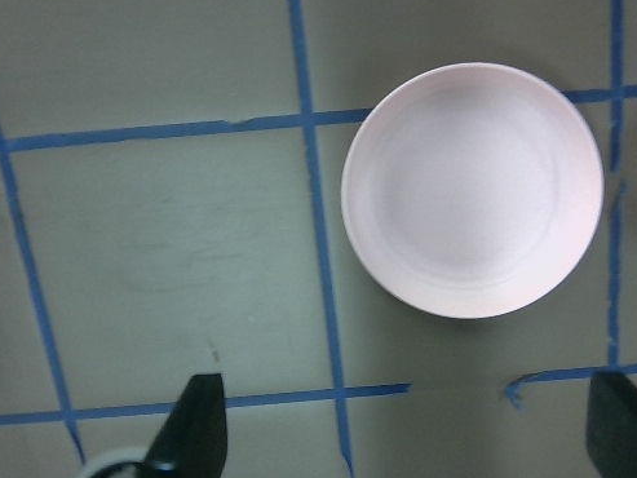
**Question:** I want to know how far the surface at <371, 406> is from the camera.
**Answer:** 20.9 in

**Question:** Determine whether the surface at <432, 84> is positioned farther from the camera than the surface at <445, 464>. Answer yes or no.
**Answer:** no

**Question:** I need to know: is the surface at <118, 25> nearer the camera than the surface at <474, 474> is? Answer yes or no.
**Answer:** yes

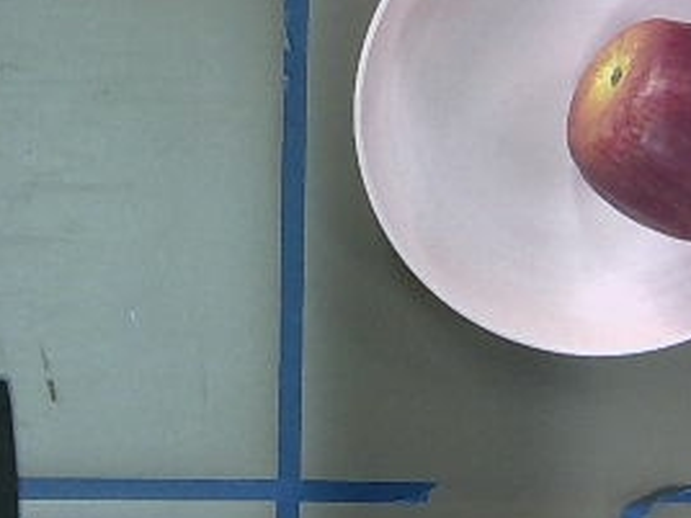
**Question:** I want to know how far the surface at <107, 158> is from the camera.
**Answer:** 19.5 in

